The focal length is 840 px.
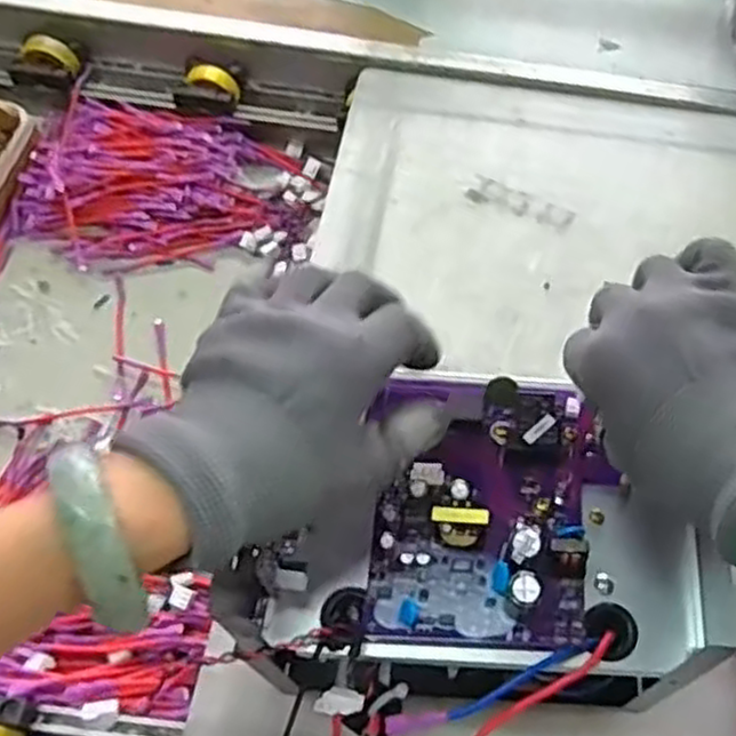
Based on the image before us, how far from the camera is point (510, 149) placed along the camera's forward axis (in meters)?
0.702

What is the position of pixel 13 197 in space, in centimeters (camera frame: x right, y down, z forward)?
(-30.1, -14.9, 77.6)

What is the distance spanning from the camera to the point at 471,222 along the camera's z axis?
669 mm

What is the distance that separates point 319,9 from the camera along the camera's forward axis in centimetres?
78.9

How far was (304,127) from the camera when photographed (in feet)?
2.634

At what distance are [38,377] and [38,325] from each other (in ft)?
0.150

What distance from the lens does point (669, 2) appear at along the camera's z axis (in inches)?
30.77

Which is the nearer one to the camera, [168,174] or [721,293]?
[721,293]

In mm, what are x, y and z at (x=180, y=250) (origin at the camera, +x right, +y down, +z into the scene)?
(-158, -102, 757)

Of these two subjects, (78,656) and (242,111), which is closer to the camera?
(78,656)

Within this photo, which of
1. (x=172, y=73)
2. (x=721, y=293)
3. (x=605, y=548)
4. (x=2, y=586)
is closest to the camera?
(x=2, y=586)

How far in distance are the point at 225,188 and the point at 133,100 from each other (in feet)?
0.435

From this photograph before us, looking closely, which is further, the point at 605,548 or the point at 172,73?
the point at 172,73

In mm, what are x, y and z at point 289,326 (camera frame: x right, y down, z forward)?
(-30, -17, 342)

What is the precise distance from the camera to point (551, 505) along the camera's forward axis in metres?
0.397

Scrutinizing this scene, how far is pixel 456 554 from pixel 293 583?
0.075 meters

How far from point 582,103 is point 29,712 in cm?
61.5

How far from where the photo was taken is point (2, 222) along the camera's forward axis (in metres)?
0.775

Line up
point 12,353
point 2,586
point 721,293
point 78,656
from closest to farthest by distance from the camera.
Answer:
point 2,586 < point 721,293 < point 78,656 < point 12,353

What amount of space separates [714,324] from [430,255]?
1.163 feet

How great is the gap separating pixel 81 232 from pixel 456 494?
0.498 metres

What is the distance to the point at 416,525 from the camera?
39.9 centimetres

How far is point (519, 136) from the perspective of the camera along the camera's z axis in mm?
705
